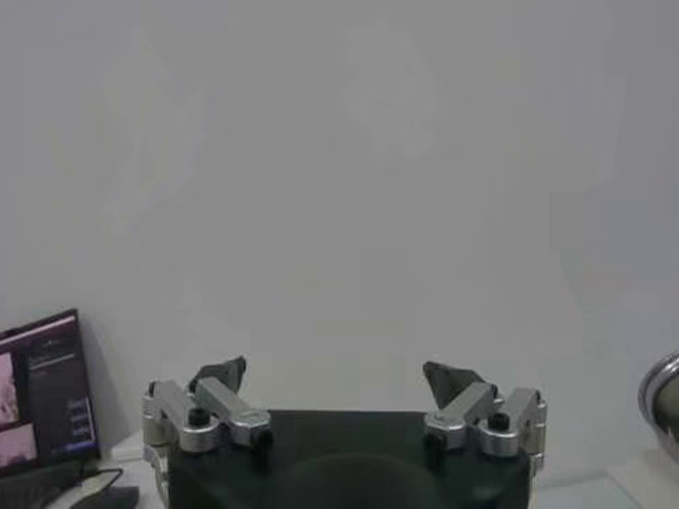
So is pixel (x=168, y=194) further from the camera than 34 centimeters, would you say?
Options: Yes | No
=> Yes
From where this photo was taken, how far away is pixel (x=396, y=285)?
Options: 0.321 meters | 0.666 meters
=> 0.666 meters
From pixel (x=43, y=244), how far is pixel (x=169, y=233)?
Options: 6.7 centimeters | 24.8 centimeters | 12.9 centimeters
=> 24.8 centimeters
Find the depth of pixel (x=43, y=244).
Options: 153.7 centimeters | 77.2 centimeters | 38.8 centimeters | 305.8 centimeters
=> 77.2 centimeters
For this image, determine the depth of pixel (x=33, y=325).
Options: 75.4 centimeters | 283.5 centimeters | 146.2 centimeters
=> 75.4 centimeters
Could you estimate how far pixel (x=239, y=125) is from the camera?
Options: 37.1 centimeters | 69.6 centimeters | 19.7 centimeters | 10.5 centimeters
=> 69.6 centimeters
